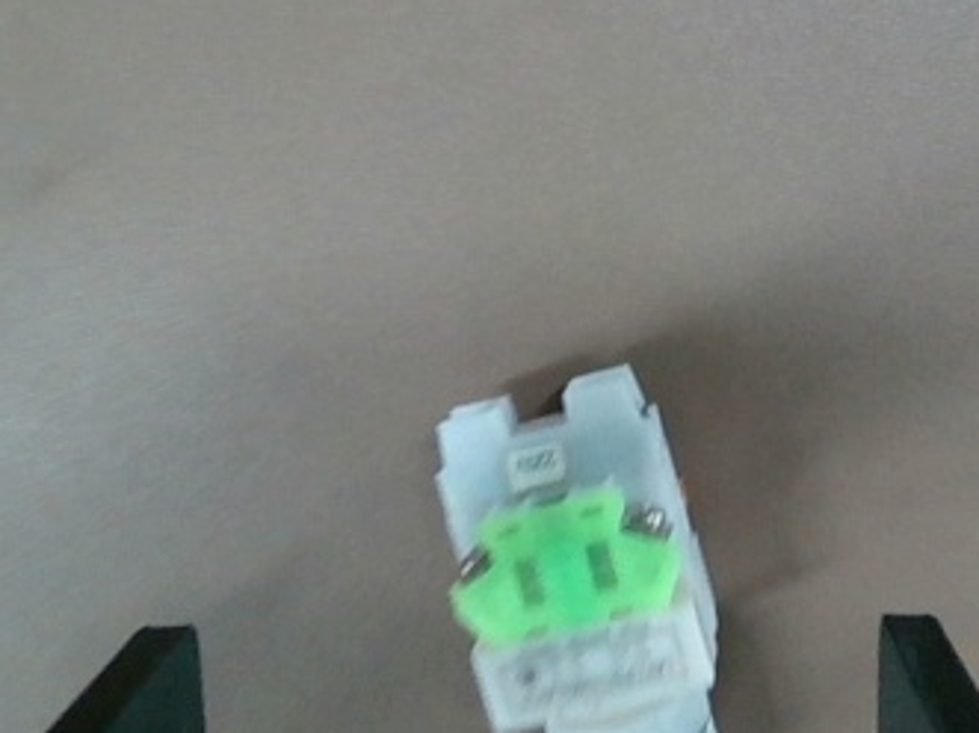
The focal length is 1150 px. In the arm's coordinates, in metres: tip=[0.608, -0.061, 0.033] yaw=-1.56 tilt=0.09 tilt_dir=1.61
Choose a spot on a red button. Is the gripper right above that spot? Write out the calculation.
Red button: at (587, 631)
Where the gripper would land: (563, 604)
Error right in the image ≈ 0.004 m
Error up in the image ≈ -0.004 m
Image right, in the arm's axes = (cos(yaw), sin(yaw)) = (cos(-1.56), sin(-1.56)) = (0.011, -1.000)
Image up, in the arm's axes = (-sin(yaw), cos(yaw)) = (1.000, 0.011)
Move = error right * image right + error up * image up = 0.004 * (0.011, -1.000) + (-0.004) * (1.000, 0.011) = (-0.004, -0.004) m
Target = tip + move = (0.608, -0.061) + (-0.004, -0.004) = (0.604, -0.065) m
Distance to move = sqrt((-0.004)^2 + (-0.004)^2) = 0.006 m
Lined up (within 0.02 m)? 0.006 < 0.02, so yes
